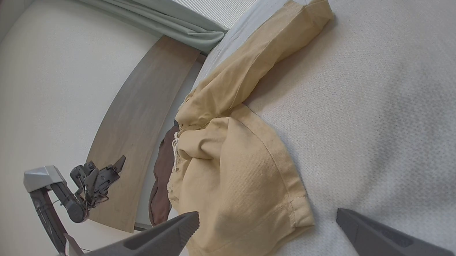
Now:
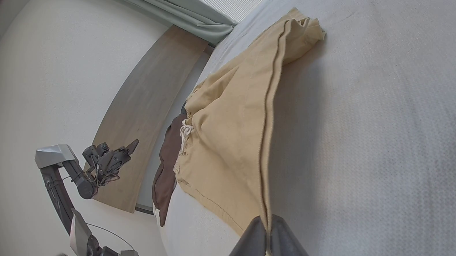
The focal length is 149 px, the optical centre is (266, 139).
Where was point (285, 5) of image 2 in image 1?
[278, 1]
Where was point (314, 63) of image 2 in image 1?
[326, 49]
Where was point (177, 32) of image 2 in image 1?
[167, 42]
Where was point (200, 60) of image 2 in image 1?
[193, 69]
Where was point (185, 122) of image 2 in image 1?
[176, 134]
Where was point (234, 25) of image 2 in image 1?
[225, 31]
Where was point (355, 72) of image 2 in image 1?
[390, 53]
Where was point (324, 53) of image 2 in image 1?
[338, 35]
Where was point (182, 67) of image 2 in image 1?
[174, 77]
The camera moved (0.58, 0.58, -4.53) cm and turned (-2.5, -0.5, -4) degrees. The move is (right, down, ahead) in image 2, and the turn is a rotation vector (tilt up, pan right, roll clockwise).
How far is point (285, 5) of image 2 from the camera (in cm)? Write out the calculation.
Same point in image 1: (278, 1)
Lens distortion: too large to triangulate
Estimated depth ≈ 34.1 cm
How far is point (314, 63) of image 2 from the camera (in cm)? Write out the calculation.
Same point in image 1: (326, 49)
Lens distortion: too large to triangulate
Estimated depth ≈ 15.7 cm
